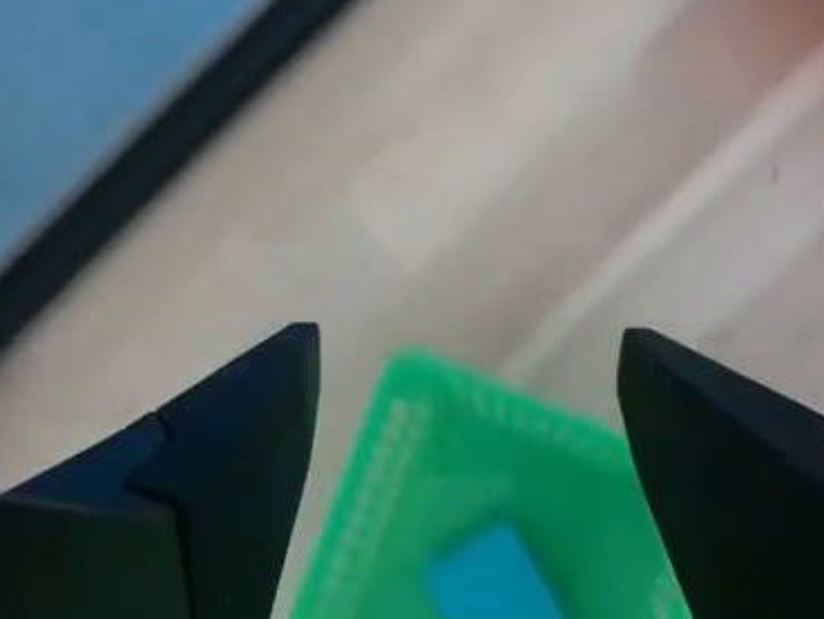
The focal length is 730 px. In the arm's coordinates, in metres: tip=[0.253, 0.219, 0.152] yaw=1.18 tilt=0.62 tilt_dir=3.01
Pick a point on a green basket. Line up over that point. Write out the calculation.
Green basket: at (474, 459)
Where the gripper would land: (504, 385)
Error right in the image ≈ -0.013 m
Error up in the image ≈ -0.025 m
Image right, in the arm's axes = (cos(yaw), sin(yaw)) = (cos(1.18), sin(1.18)) = (0.381, 0.925)
Image up, in the arm's axes = (-sin(yaw), cos(yaw)) = (-0.925, 0.381)
Move = error right × image right + error up × image up = -0.013 × (0.381, 0.925) + (-0.025) × (-0.925, 0.381) = (0.018, -0.022) m
New position = tip + move = (0.253, 0.219) + (0.018, -0.022) = (0.271, 0.197) m
Distance to move = √(0.018² + (-0.022)²) = 0.028 m
Lined up to begin with (within 0.02 m)? 0.028 ≥ 0.02, so no
